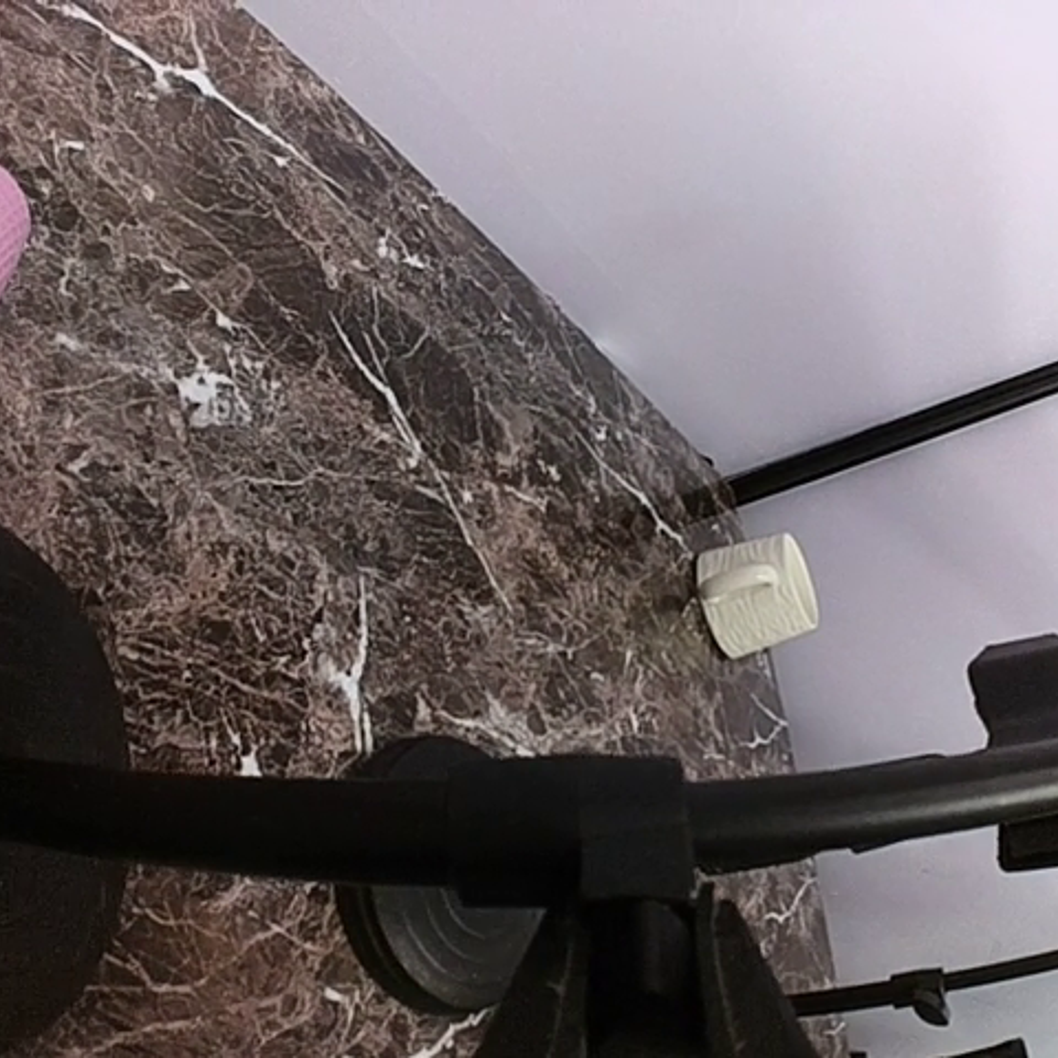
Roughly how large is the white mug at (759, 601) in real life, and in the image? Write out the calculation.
True size ≈ 9.3 cm
Endpoints: (740, 545), (774, 645)
Size in pixels = √((774 - 740)² + (645 - 545)²) = 106 px
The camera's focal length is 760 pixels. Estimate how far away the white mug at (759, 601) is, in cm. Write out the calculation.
Distance = focal length × true size / size in pixels = 760 × 9.3 / 106 = 66.7 cm
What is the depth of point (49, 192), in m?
0.184
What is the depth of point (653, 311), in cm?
65.2
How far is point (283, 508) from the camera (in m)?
0.258
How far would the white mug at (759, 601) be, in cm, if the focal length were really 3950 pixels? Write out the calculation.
Distance = focal length × true size / size in pixels = 3950 × 9.3 / 106 = 346.6 cm
